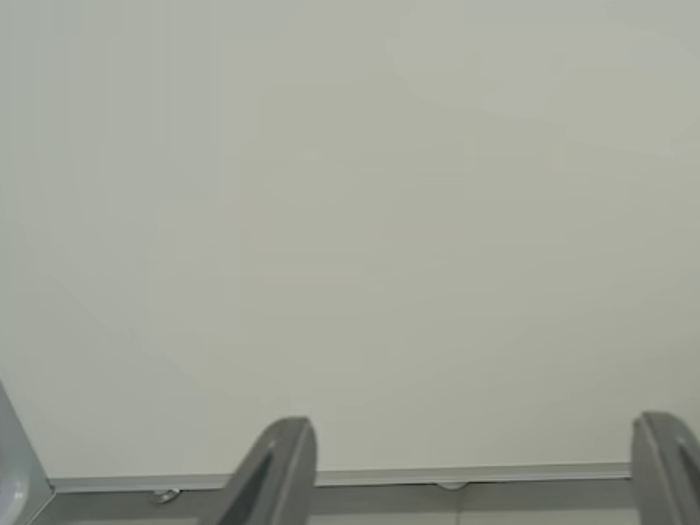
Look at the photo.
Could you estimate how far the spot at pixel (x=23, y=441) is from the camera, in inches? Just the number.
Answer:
35.5
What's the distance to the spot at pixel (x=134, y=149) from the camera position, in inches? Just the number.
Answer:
28.7
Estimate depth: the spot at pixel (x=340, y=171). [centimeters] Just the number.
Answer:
70.3
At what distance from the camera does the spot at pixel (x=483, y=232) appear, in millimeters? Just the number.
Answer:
701
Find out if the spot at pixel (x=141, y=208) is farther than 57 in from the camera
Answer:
no
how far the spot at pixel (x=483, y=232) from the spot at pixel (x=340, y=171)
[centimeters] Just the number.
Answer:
13.7
